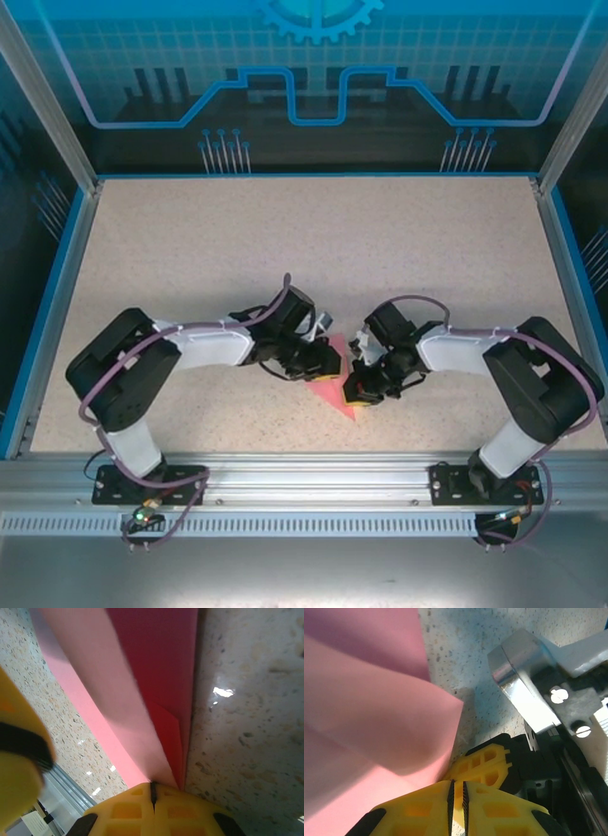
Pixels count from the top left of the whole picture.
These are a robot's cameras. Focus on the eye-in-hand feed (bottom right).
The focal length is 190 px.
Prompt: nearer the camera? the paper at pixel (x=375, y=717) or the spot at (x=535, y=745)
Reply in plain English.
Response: That's the paper at pixel (x=375, y=717).

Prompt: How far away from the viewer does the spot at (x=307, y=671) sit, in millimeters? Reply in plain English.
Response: I'd estimate 65mm.

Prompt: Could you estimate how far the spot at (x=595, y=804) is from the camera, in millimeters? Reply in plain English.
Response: 82mm, roughly.

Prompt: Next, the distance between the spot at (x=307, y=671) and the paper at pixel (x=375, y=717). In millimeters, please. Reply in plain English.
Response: ~32mm

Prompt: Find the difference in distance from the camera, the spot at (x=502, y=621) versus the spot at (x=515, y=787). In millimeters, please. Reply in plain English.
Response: That's about 38mm.

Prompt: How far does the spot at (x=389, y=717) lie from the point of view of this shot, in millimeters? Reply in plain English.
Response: I'd estimate 95mm.

